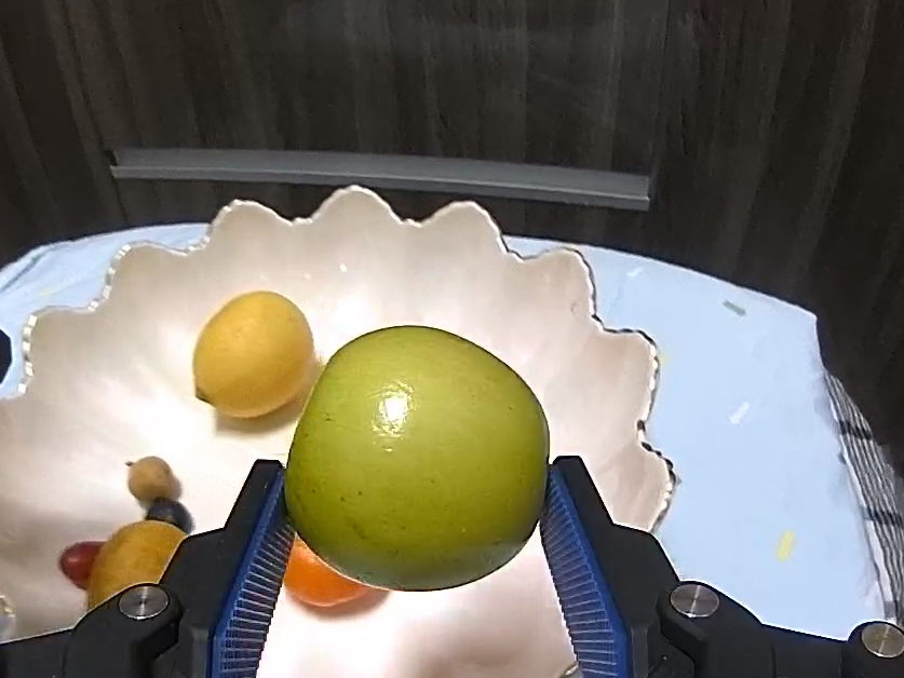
If the lemon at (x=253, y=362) must leave the photo by the nearest side, which way does it travel, right or left?
=> Left
If the lemon rolls and bumps the green apple, does the green apple get pushed right or left as the camera sees it?
=> Right
A gripper starting at the camera moves straight at a fixed speed. Which of the green apple or the lemon takes less time to reach?
=> The green apple
If the rule is 'grab the green apple unless it is farther from the camera than the lemon', should the green apple be grabbed?
=> Yes
